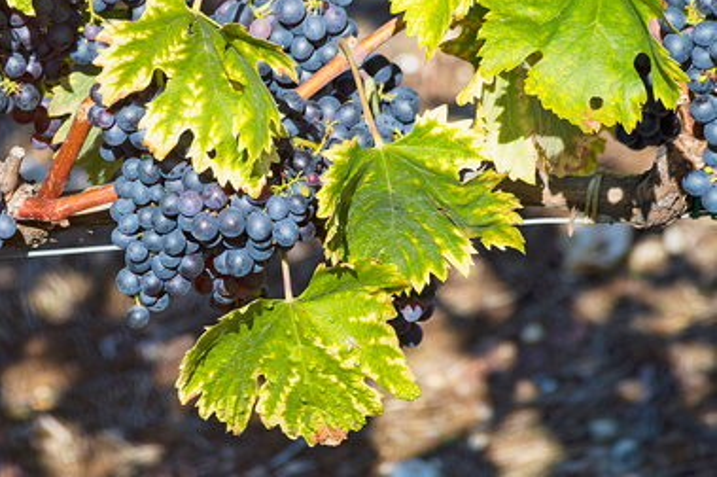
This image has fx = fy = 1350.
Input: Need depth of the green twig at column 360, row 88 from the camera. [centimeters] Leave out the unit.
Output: 76.4
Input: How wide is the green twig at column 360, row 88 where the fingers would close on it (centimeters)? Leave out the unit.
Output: 0.3
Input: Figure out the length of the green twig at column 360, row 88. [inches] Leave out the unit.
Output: 2.5
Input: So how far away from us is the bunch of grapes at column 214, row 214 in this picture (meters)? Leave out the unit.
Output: 0.771
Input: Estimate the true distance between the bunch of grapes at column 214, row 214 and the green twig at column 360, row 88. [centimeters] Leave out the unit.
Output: 11.0
